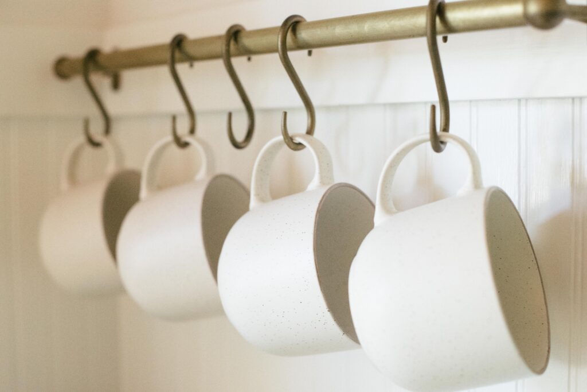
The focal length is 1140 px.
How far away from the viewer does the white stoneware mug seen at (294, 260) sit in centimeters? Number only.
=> 59.5
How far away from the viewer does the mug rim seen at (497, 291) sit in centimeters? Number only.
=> 51.7
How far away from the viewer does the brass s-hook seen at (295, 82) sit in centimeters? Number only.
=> 62.6
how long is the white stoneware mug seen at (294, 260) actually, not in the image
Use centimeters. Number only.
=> 11.7
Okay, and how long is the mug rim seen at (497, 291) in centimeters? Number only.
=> 9.2
